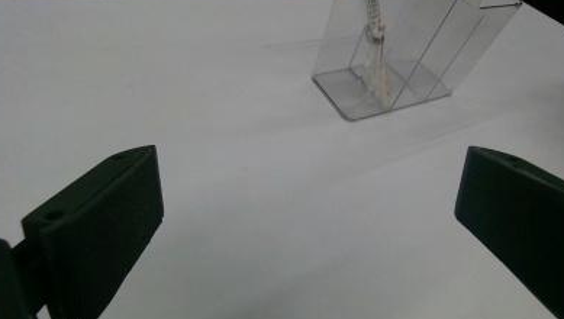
range to the stick near x=374, y=39 (mm)	198
pixel x=503, y=138-the box near x=408, y=47 closer to camera	box near x=408, y=47
lens-to-pixel x=563, y=63 distance (mm)	377
